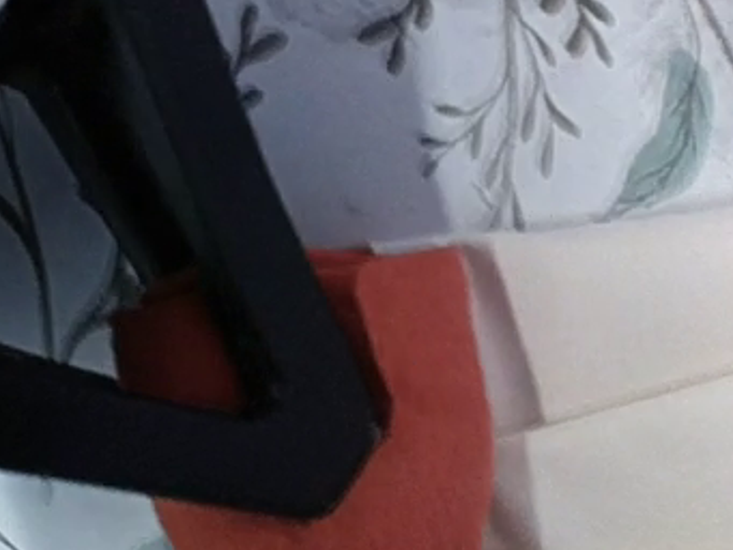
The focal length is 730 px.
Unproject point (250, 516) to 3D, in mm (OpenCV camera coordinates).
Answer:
(-13, 28, 81)

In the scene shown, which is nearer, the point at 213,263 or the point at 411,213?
the point at 213,263

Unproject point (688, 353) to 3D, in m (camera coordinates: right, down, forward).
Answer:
(0.047, 0.011, 0.099)

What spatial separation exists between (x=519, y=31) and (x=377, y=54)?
20mm

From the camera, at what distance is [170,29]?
61mm

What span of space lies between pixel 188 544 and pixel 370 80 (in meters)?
0.067

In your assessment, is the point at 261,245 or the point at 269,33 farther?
the point at 269,33

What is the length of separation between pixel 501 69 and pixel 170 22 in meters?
0.053

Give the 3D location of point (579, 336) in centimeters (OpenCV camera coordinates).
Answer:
(3.0, 0.9, 10.1)

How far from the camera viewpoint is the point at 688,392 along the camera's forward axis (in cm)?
9.9

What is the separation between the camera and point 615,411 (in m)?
0.101

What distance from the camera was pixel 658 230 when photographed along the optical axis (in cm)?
9.8

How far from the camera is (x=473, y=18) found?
0.098 meters

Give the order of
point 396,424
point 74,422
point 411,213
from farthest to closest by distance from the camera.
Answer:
1. point 411,213
2. point 396,424
3. point 74,422

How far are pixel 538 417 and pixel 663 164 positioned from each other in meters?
0.040

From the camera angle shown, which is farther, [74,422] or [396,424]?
[396,424]

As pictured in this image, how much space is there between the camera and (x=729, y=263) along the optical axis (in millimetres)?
96

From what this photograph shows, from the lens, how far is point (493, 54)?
0.099 m

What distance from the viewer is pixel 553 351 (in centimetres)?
10.2

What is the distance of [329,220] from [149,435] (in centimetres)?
4.7

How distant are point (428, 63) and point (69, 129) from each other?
0.050 metres

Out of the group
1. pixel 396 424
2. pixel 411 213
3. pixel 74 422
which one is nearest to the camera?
pixel 74 422

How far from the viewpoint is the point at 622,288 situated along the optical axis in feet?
0.326
